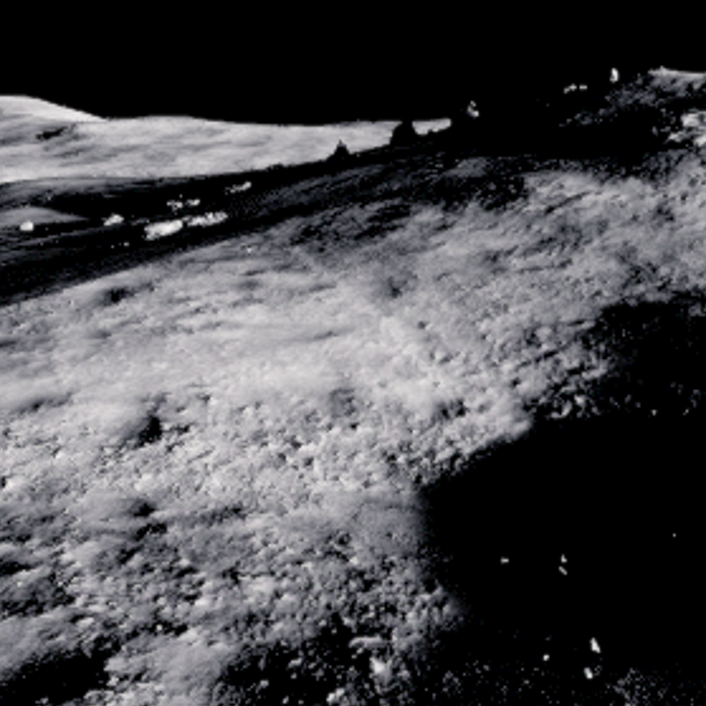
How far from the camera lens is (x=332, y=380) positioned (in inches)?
346

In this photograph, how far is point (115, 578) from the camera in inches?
182

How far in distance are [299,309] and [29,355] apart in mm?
3850

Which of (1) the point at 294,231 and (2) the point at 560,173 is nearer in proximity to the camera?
(1) the point at 294,231

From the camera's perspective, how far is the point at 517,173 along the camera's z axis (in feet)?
70.3

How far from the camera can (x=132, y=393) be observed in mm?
7590

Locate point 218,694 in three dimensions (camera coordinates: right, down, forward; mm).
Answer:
(-619, 1537, 3615)

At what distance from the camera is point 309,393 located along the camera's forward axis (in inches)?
330

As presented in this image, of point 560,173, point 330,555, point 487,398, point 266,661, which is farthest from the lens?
point 560,173

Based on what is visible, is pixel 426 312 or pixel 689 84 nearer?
pixel 426 312

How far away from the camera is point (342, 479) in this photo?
7.00 meters

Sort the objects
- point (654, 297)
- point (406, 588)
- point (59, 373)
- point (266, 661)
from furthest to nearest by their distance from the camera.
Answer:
1. point (654, 297)
2. point (59, 373)
3. point (406, 588)
4. point (266, 661)

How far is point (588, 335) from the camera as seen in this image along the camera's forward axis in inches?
430

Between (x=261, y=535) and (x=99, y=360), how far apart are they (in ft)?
12.3

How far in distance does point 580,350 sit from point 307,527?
18.8 feet

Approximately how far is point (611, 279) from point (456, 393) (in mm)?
5002

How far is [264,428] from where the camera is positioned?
750 centimetres

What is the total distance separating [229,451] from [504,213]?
37.0 feet

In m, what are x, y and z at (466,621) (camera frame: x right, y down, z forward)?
(0.62, 1.53, 4.73)

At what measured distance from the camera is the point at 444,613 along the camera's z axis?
4791 mm

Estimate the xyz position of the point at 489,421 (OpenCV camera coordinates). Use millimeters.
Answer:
(1383, 714, 8718)

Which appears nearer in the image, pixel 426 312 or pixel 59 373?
pixel 59 373

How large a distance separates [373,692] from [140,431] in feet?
12.5
